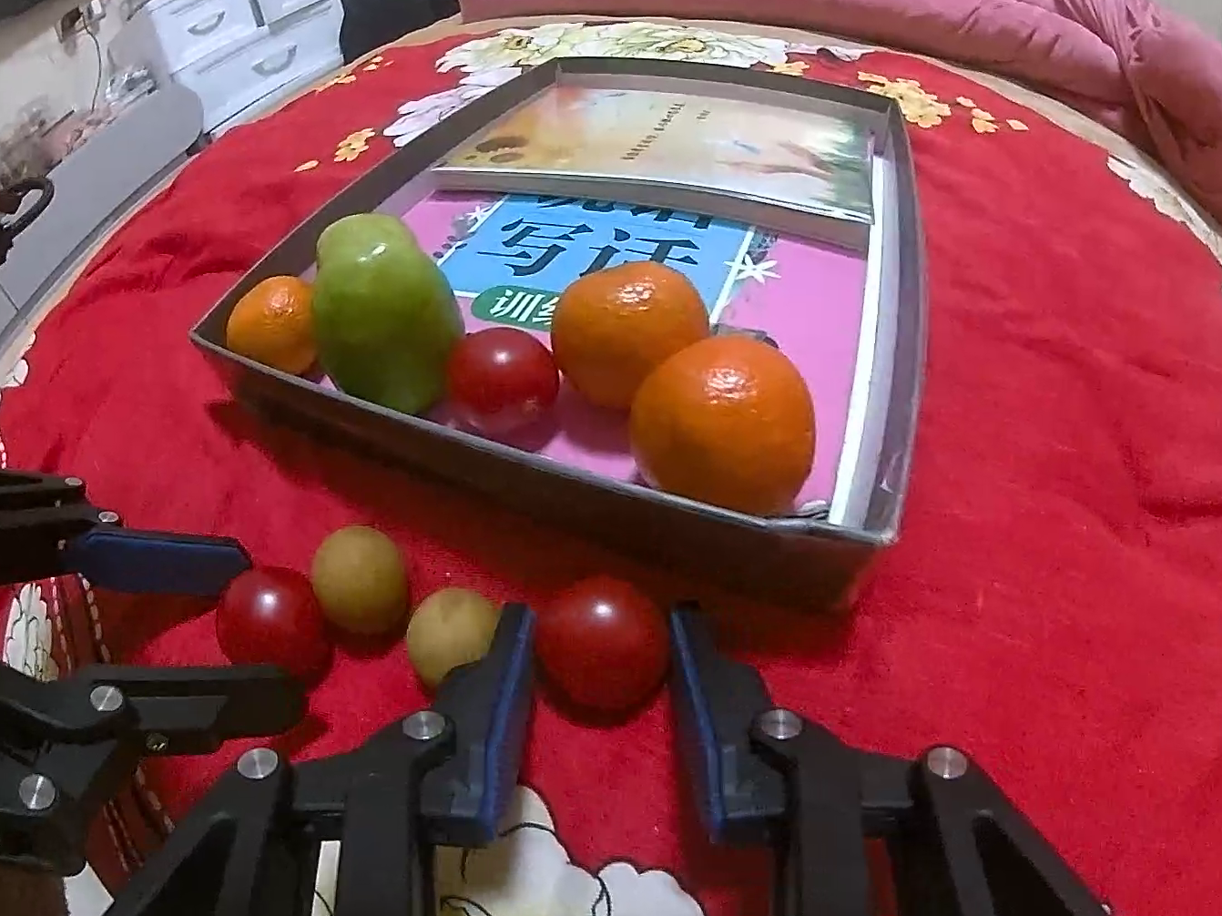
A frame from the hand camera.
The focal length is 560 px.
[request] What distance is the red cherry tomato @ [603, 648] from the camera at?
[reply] That's 4.1 in.
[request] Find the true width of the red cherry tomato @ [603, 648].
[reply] Best guess: 1.1 in.
